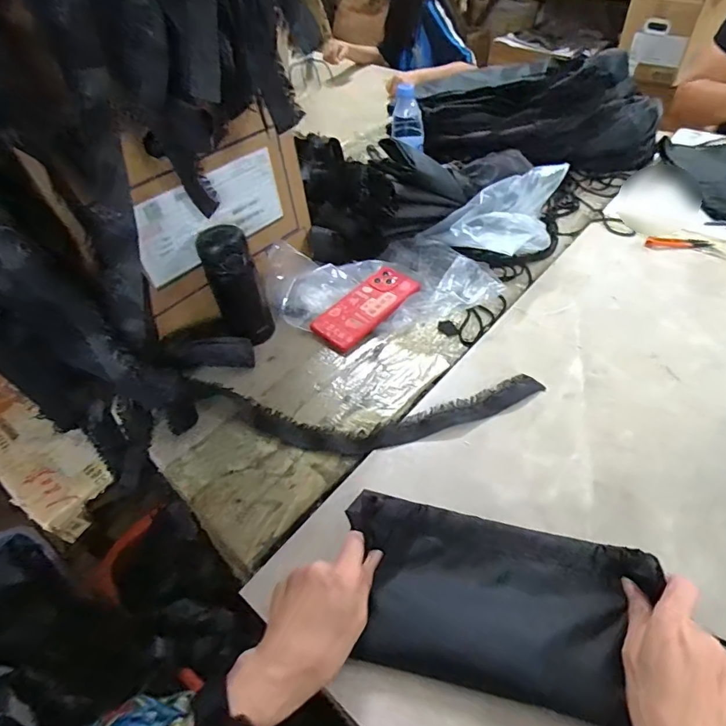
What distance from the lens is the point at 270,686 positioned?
317 millimetres

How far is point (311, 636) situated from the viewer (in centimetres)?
33.5

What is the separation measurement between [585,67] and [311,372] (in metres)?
0.76

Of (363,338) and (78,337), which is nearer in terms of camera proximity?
(78,337)

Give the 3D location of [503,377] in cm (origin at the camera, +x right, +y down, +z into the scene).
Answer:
(17.3, 1.8, 54.3)

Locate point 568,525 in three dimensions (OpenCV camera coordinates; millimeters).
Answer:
(196, 154, 419)

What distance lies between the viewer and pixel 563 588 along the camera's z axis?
0.37 m

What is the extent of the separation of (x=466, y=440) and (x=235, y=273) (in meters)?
0.35

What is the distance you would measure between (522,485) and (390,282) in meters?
0.36

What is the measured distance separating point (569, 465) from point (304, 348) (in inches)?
14.51

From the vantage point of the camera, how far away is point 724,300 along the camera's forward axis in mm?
584

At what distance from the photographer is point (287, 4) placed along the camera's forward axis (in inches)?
19.63

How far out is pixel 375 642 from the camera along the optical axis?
350 mm

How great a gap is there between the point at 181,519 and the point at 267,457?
41.2 cm

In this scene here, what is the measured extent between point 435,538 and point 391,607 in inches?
2.67

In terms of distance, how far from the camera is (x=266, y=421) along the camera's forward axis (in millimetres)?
555

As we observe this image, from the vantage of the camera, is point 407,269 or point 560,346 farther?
point 407,269

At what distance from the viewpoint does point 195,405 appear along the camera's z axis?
1.889ft

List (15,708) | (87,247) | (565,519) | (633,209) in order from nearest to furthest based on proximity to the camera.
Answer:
(565,519)
(87,247)
(15,708)
(633,209)

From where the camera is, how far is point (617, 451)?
46.3cm

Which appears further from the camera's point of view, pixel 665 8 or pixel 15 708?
pixel 665 8

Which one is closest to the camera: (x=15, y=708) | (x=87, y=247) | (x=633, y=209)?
(x=87, y=247)

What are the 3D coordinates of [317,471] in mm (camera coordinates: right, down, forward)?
(-49, 119, 506)
